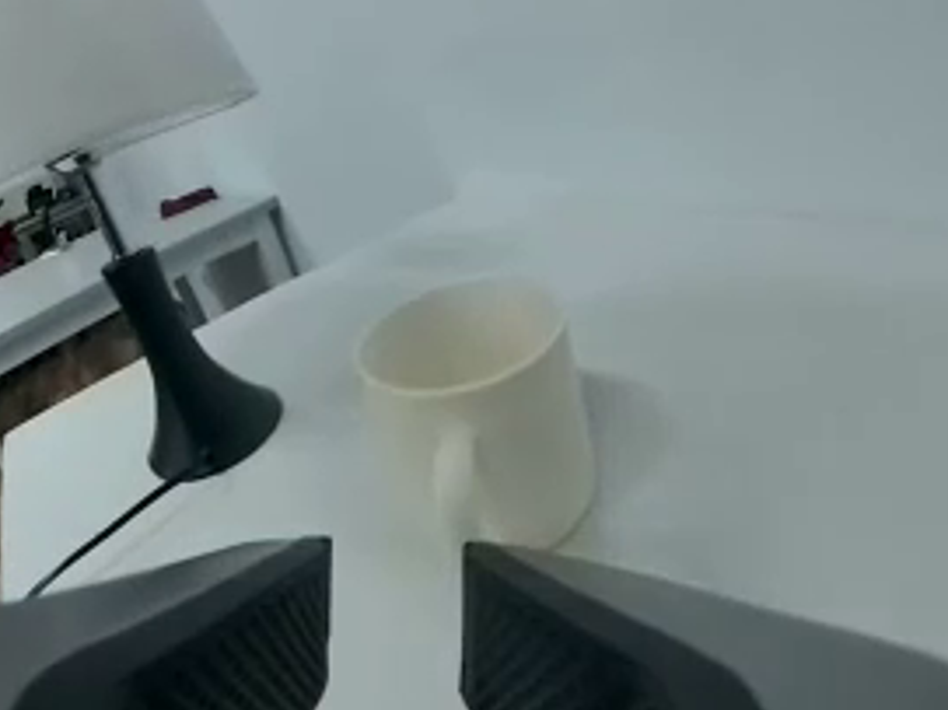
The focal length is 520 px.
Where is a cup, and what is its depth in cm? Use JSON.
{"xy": [480, 417], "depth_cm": 16.5}
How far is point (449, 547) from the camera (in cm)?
20.9
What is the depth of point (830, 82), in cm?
29.8
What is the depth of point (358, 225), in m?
0.913
